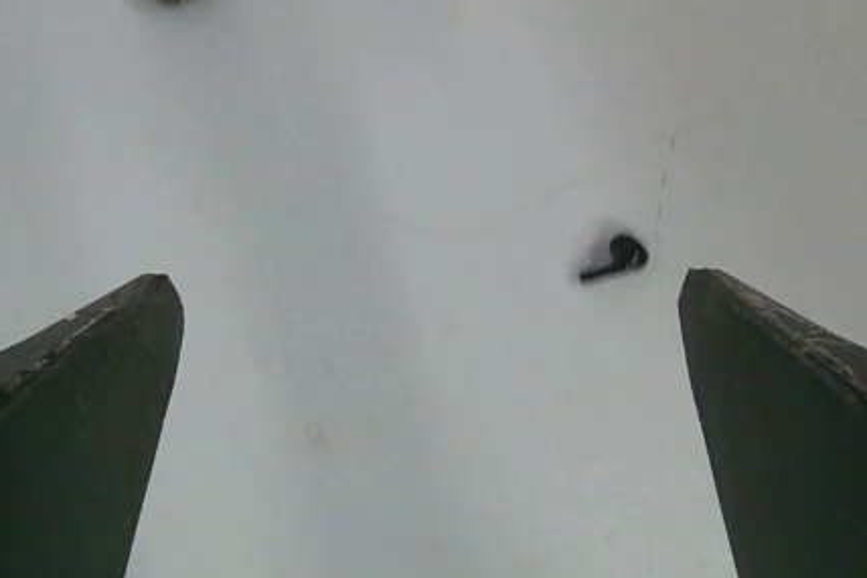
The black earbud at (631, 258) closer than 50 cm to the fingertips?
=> yes
